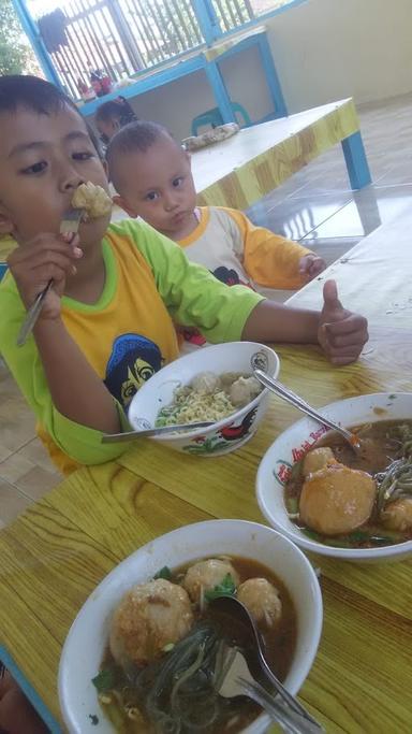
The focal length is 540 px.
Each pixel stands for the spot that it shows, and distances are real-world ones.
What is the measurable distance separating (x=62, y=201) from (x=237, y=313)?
401mm

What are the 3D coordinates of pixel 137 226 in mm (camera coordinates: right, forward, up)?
(-171, 1349, 353)

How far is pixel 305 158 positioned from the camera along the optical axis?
273cm

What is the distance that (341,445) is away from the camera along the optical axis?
677mm

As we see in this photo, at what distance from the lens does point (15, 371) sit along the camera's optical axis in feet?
3.48

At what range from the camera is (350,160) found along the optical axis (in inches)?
139

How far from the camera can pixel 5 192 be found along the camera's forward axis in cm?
100

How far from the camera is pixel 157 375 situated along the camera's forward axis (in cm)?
94

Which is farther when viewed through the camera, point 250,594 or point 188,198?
point 188,198

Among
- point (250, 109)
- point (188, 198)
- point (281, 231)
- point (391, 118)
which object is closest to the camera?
point (188, 198)

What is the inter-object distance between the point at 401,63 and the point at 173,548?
226 inches

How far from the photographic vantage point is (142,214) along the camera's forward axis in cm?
183

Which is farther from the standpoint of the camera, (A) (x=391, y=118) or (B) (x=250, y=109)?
(B) (x=250, y=109)

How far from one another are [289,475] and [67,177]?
2.25ft

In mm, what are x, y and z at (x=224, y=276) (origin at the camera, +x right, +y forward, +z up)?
(63, 1810, 303)

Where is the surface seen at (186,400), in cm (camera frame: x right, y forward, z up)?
(-3, 91, -6)

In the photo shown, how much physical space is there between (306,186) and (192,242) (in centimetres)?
277

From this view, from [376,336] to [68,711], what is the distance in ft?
2.38

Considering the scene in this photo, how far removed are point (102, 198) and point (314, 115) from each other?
2.36m

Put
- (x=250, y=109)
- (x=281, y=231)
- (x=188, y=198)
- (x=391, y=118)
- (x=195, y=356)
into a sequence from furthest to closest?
(x=250, y=109) → (x=391, y=118) → (x=281, y=231) → (x=188, y=198) → (x=195, y=356)

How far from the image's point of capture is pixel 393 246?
1.24 meters

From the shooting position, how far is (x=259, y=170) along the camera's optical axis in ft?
8.26
